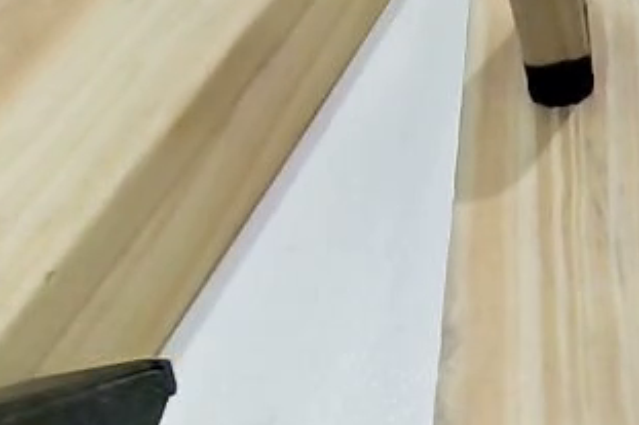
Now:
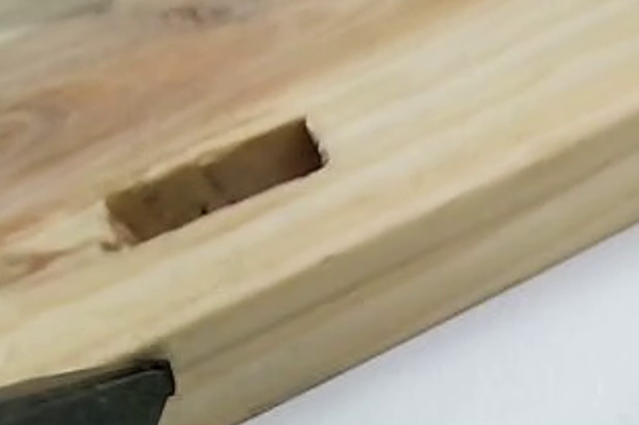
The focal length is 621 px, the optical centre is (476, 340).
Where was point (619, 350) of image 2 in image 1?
[194, 327]
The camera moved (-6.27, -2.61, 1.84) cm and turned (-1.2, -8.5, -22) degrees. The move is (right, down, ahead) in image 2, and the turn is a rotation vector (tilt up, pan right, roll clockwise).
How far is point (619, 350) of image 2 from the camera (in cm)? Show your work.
Match in image 1: (194, 327)
Lens distortion: small
Corrected for the turn = (194, 327) rotated by (1.2, 8.5, 22) degrees = (322, 233)
Parallax in x = 322 − 619 = -297 px
Pixels from centre = 322 − 476 = -154 px
Depth = (focal length × move right − pixels from centre × move ahead) ÷ parallax = (621 × (-6.27) − (-154) × 1.84) ÷ (-297) = (-3893.67 − (-283.36)) ÷ (-297) = -3610.31 ÷ (-297) = 12.2 cm
